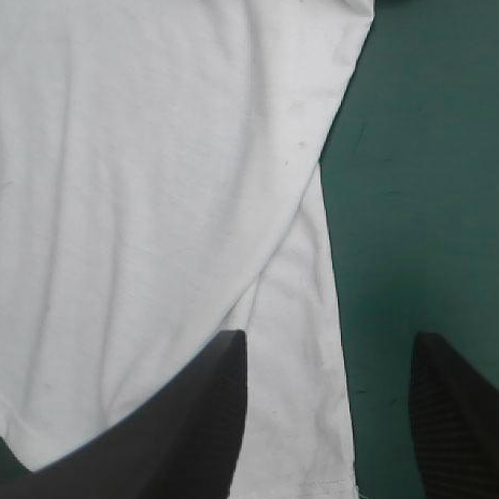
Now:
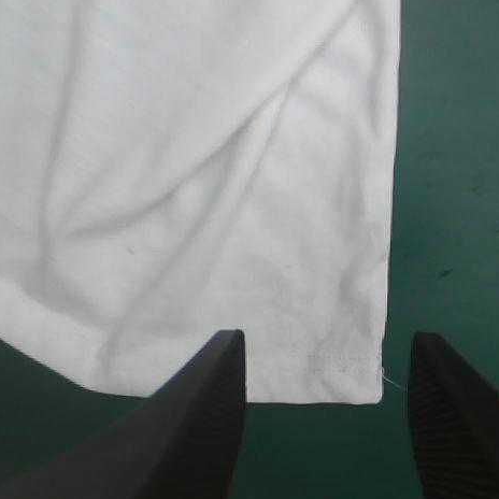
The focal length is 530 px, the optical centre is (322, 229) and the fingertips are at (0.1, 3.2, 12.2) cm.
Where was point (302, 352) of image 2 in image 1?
[295, 482]
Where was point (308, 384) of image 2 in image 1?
out of view
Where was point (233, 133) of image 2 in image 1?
[225, 317]
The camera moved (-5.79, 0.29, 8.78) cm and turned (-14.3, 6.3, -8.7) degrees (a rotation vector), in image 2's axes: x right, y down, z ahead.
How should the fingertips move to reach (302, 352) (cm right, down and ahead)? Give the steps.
In image 1: (295, 482)
Lens distortion: small
Without the rotation = (295, 482) rotated by (14.3, -6.3, 8.7) degrees = (214, 326)
Shift in x = 214 - 302 = -88 px
Pixels from centre = 214 - 322 = -108 px
Depth = (focal length · move right - pixels from centre · move ahead) / shift = (530 · (-5.79) - (-108) · 8.78) / (-88) = (-3068.7 - (-948.24)) / (-88) = -2120.46 / (-88) = 24.1 cm
Right of the camera = (x - centre x) · depth / focal length = (302 - 322) · 24.1 / 530 = -0.9 cm
Down from the camera = (y - centre y) · depth / focal length = (352 - 229) · 24.1 / 530 = 5.6 cm
From the fingertips = (right, down, depth) - fingertips = (-0.9, 5.6, 24.1) - (0.1, 3.2, 12.2) = (-1.0, 2.4, 11.9) cm
Between the fingers? no
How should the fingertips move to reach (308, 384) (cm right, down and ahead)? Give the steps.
In image 1: out of view, so can't triangulate
Depth by eye ≈ 24.4 cm
Right of the camera = (x - centre x) · depth / focal length = (308 - 322) · 24.4 / 530 = -0.6 cm
Down from the camera = (y - centre y) · depth / focal length = (384 - 229) · 24.4 / 530 = 7.1 cm
From the fingertips = (right, down, depth) - fingertips = (-0.6, 7.1, 24.4) - (0.1, 3.2, 12.2) = (-0.7, 3.9, 12.2) cm
Between the fingers? no
